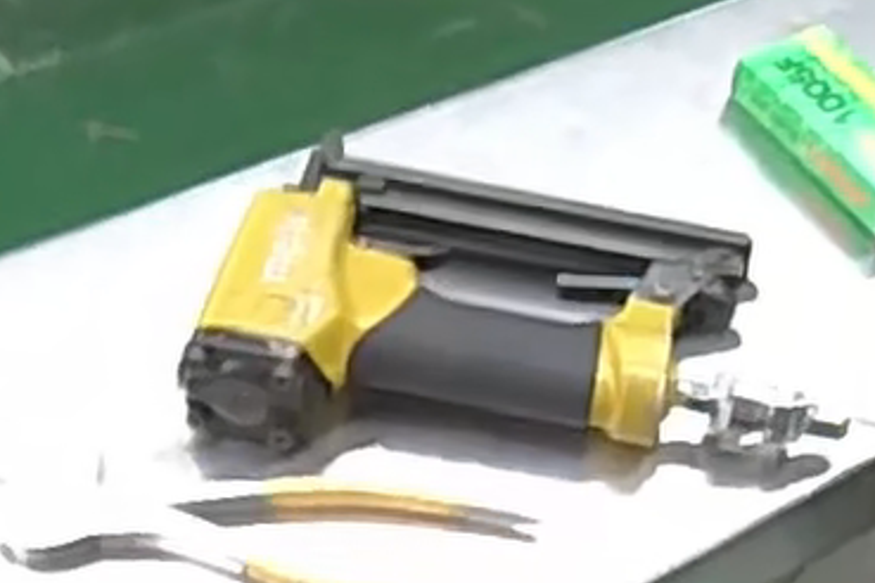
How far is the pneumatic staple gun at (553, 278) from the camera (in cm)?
60.5
